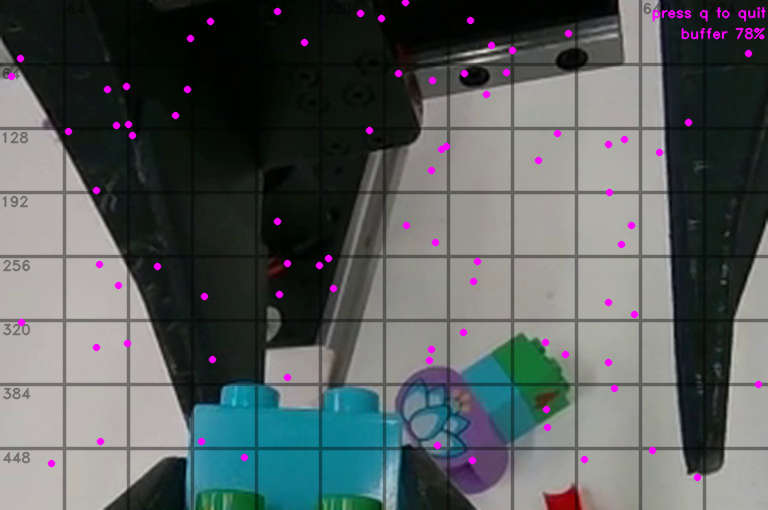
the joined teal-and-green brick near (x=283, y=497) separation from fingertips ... 0.017 metres
